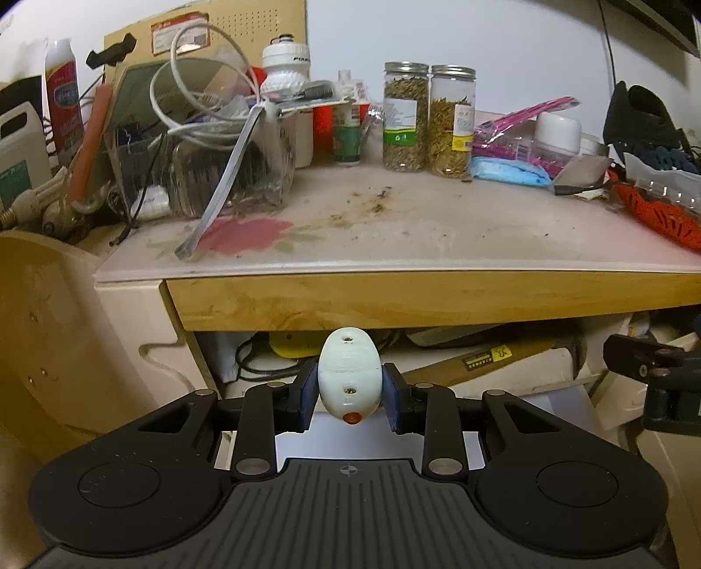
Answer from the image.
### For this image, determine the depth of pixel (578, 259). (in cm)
21.5 cm

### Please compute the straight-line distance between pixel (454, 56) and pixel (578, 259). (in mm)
448 mm

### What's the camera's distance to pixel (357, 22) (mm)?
407 mm

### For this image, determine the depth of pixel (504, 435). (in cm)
6.9 cm

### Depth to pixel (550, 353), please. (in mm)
358 mm

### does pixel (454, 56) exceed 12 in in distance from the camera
yes

